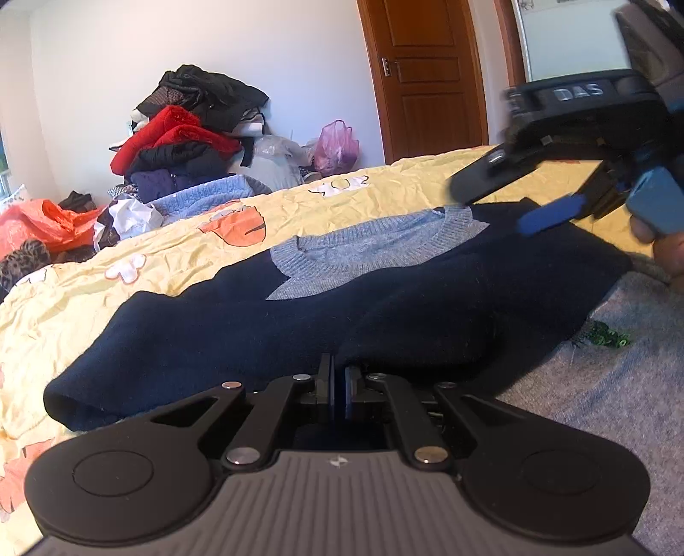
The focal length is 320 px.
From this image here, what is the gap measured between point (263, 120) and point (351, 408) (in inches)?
86.36

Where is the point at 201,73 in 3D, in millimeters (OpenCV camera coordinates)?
(-809, -1254, 1470)

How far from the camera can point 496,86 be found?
1.900 meters

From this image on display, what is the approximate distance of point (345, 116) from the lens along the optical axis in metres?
2.053

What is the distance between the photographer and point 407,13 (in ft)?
5.469

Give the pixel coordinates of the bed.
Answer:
(128, 257)

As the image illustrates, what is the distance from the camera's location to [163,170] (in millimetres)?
1296

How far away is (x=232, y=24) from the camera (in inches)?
62.12

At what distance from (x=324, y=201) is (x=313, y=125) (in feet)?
6.283

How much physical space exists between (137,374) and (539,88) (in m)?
0.259

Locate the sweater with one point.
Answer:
[385, 291]

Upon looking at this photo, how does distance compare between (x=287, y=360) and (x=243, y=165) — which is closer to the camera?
(x=287, y=360)

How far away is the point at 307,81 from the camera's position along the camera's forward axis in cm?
188.9

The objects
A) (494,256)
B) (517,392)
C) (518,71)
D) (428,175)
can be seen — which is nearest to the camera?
(517,392)

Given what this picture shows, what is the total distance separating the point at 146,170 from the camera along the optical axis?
1307 mm

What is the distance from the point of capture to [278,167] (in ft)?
5.417

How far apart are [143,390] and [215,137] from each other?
1.621m

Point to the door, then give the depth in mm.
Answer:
(423, 77), 1938 mm

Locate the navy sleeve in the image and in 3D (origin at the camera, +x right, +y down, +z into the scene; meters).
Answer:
(171, 342), at (-0.112, 0.039, 0.192)

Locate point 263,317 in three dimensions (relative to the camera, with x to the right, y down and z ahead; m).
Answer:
(-0.049, 0.021, 0.205)

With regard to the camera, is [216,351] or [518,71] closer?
[216,351]

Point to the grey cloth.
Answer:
(620, 385)
